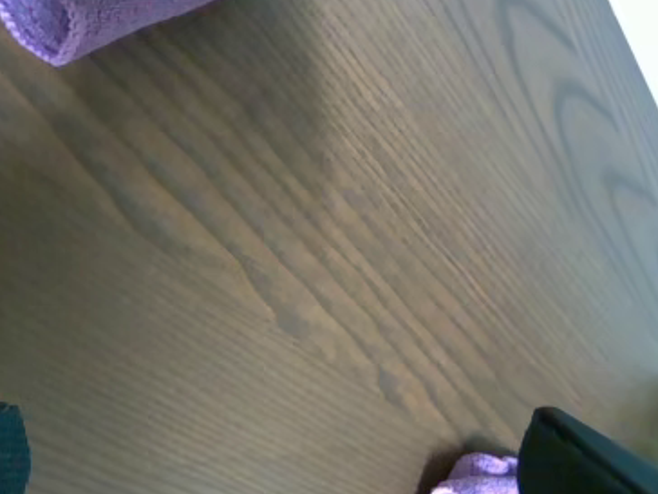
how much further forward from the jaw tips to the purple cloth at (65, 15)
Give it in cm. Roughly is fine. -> Roughly 12 centimetres.
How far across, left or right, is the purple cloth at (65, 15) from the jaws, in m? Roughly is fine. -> It's 0.06 metres to the left.
